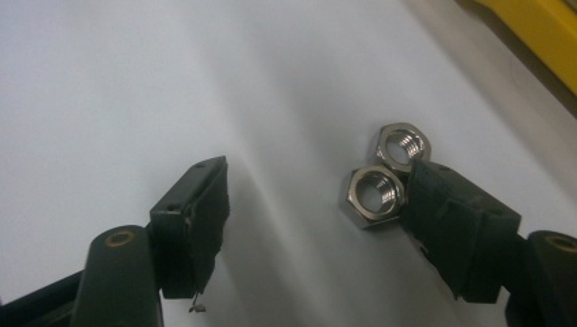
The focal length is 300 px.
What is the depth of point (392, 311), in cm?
10.5
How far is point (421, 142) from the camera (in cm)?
11.4
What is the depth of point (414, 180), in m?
0.092
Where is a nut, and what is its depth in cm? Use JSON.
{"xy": [373, 202], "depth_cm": 11.5}
